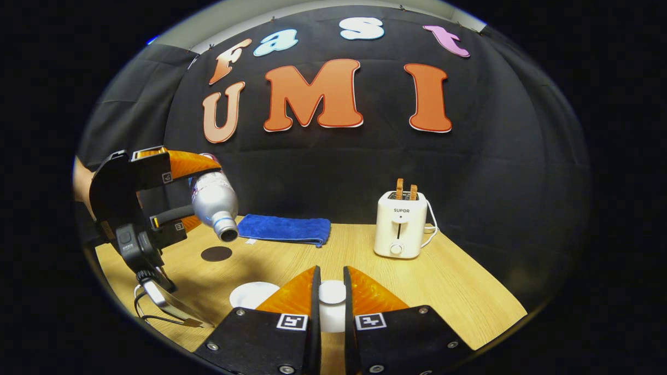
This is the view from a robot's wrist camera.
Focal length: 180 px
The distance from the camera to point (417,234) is 0.375 m.
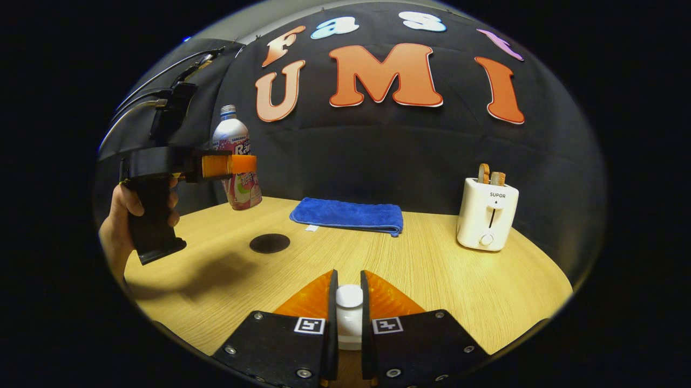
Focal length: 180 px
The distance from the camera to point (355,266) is 0.304 m.
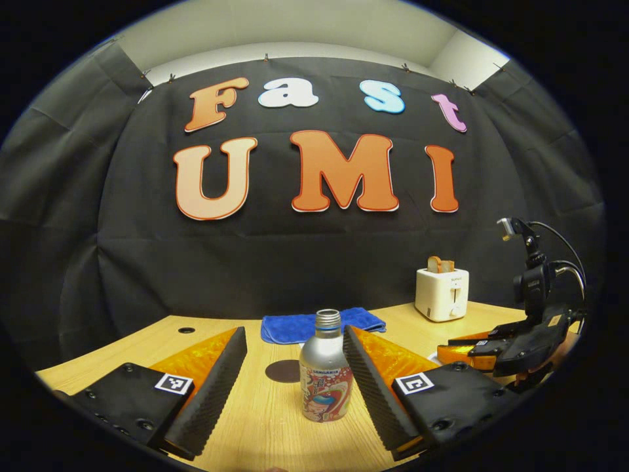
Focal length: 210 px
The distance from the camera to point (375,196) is 0.661 m.
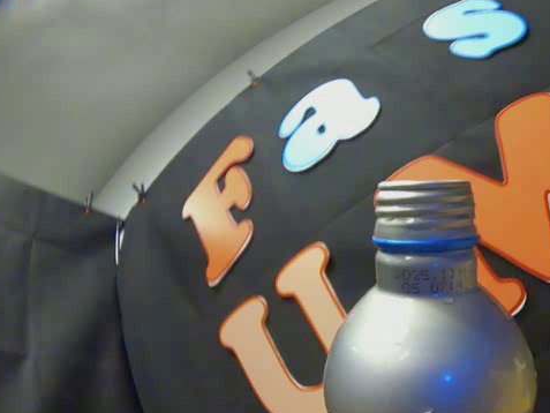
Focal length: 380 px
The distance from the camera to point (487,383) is 0.066 m.
